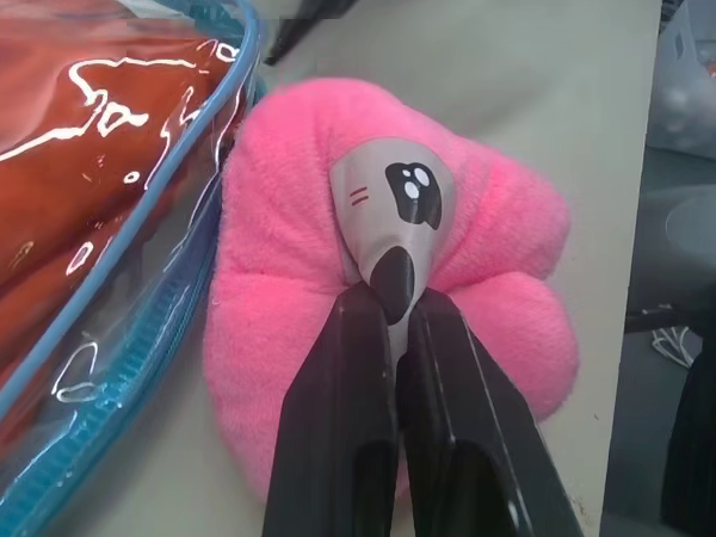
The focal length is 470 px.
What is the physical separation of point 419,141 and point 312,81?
3.8 centimetres

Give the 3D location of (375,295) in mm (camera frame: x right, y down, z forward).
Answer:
(3, 5, 81)

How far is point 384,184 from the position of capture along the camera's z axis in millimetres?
96

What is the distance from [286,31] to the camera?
0.171 meters

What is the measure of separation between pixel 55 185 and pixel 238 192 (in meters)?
0.042

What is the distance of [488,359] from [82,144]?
0.104 metres

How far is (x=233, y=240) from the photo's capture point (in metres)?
0.110

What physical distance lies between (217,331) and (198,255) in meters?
0.027

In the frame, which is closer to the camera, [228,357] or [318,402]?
[318,402]

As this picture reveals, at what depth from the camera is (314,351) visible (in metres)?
0.071

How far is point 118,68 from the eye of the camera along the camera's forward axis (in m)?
0.121

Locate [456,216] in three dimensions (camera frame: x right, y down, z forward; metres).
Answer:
(0.022, -0.011, 0.104)

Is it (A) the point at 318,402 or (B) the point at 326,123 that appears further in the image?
(B) the point at 326,123

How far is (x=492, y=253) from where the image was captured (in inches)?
4.15

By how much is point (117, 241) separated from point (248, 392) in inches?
1.93

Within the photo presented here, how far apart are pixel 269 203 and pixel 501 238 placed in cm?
5.3

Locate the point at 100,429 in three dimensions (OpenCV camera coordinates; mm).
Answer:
(-58, 37, 106)

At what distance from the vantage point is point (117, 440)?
0.110 metres

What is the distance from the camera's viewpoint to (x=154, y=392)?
11.4 cm

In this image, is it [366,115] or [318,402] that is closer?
[318,402]

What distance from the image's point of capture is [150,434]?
0.111m
